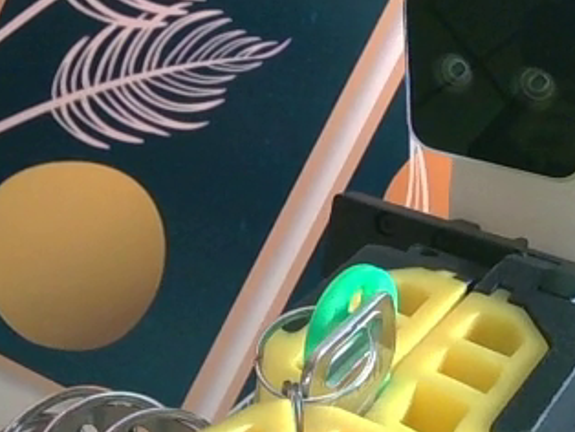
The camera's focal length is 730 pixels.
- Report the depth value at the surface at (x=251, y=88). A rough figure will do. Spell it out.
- Sixty-five centimetres
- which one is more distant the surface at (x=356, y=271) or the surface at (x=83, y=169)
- The surface at (x=83, y=169)
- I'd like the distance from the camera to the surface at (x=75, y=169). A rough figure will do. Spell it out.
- Sixty-six centimetres
